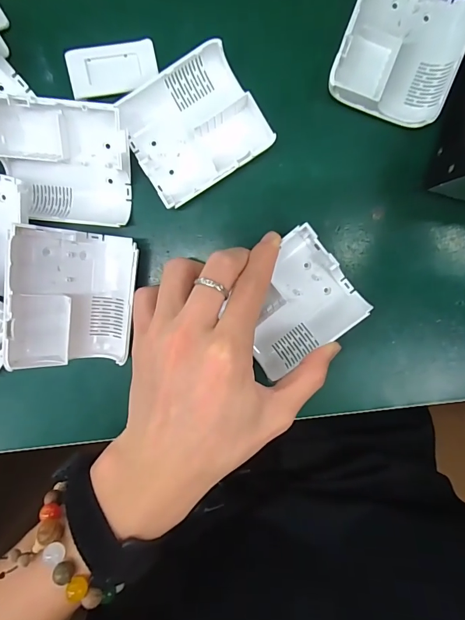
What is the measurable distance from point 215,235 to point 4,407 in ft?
0.629

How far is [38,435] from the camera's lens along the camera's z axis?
27.0 cm

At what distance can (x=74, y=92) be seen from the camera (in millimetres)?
235

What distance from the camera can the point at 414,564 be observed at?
0.231 meters

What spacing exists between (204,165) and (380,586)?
27.6 cm

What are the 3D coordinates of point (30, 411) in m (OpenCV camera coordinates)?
(-0.144, 0.073, 0.269)

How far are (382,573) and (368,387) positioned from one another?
0.111m

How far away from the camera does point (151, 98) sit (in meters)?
0.232

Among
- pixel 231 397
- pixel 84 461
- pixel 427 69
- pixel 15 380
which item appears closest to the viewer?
pixel 231 397

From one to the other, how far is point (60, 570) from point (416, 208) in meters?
0.288

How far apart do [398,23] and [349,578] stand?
1.108 ft

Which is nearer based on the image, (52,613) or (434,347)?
(52,613)

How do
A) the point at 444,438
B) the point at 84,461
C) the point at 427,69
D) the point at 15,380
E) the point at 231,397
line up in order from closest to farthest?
the point at 231,397
the point at 84,461
the point at 427,69
the point at 15,380
the point at 444,438

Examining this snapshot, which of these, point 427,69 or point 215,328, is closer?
point 215,328

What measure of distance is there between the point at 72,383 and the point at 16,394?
0.040 meters

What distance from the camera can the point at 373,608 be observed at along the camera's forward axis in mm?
208

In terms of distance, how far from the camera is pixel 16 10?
0.785 feet

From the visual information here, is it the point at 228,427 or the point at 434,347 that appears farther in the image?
the point at 434,347

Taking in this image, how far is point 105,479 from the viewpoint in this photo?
0.199 m

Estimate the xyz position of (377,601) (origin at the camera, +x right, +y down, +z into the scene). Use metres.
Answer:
(0.082, 0.165, 0.212)

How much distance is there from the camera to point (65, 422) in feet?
0.890

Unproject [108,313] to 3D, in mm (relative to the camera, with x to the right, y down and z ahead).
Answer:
(-81, 2, 246)

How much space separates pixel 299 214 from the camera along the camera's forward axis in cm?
25.4
